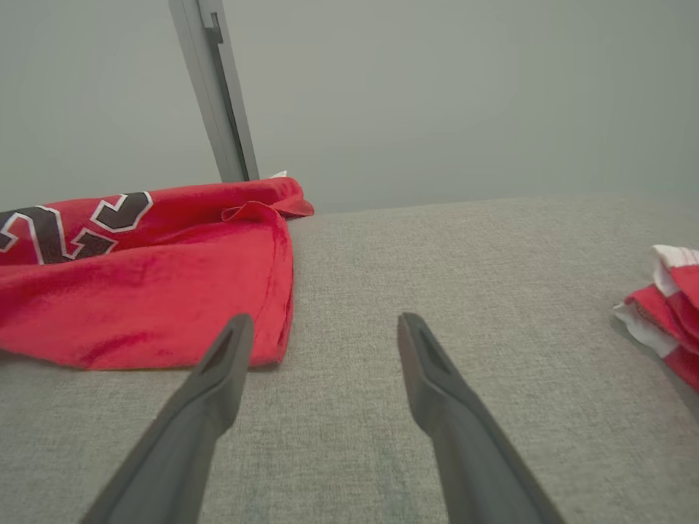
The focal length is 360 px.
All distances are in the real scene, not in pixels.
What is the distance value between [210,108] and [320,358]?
0.49 metres

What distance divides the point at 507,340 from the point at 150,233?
0.820 ft

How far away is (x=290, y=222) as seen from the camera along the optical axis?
0.31 m

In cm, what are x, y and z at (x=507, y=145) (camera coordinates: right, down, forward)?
(24.4, -18.1, 59.5)

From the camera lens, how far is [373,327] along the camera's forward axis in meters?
0.19

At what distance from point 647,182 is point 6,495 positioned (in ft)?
2.79

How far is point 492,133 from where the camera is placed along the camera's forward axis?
0.58m

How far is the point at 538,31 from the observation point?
1.668 feet

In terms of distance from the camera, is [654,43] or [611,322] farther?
[654,43]

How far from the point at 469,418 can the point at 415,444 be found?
81 mm

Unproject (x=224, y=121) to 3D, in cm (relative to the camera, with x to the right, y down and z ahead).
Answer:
(-19.3, -21.6, 55.3)

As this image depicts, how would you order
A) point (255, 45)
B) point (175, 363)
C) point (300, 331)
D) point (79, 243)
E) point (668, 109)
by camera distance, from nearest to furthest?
point (175, 363), point (300, 331), point (79, 243), point (255, 45), point (668, 109)

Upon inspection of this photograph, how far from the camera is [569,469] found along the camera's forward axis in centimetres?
13.4

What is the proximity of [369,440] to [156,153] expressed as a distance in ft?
1.92

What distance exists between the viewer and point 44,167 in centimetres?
55.7

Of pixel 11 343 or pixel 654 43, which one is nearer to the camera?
pixel 11 343

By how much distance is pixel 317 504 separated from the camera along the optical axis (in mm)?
122

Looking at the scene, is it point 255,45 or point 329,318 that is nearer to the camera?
point 329,318

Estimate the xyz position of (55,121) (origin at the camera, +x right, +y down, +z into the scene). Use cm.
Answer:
(-44.9, -21.7, 52.0)

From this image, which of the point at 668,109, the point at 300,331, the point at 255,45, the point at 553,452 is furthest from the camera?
the point at 668,109

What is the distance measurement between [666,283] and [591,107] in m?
0.51

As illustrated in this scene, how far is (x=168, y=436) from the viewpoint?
2.35 inches

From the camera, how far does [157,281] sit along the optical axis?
217mm
